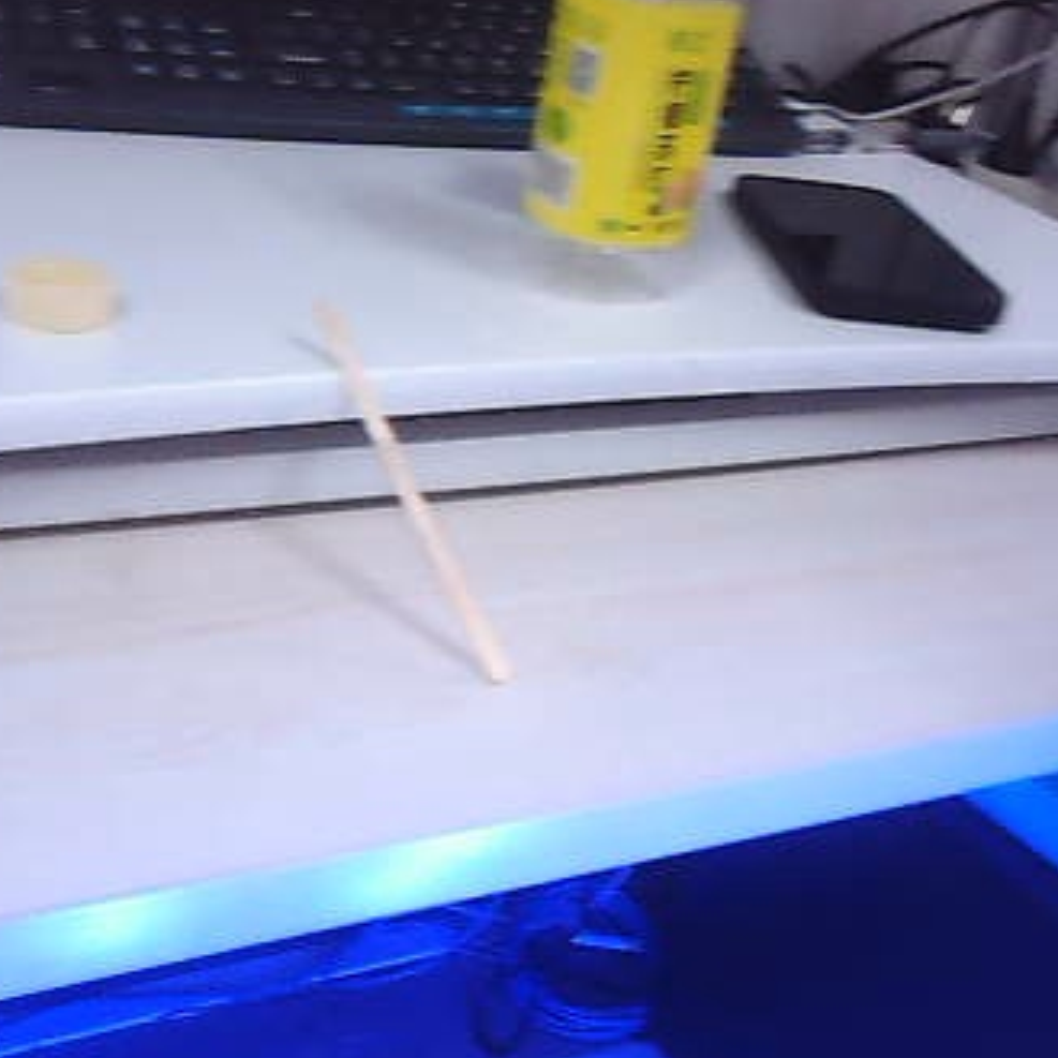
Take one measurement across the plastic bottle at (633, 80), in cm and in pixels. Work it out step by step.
Physical size ≈ 6.4 cm
Endpoints: (548, 66), (723, 95)
Size in pixels = √((723 − 548)² + (95 − 66)²) = 177 px
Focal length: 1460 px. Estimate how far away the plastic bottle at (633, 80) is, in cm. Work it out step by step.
Depth = focal length × physical size / size in pixels = 1460 × 6.4 / 177 = 52.8 cm
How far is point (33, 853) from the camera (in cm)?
35.2
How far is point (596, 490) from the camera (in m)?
0.556
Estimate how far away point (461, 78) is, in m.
0.731
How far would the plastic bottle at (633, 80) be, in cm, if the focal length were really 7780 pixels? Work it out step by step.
Depth = focal length × physical size / size in pixels = 7780 × 6.4 / 177 = 281.3 cm
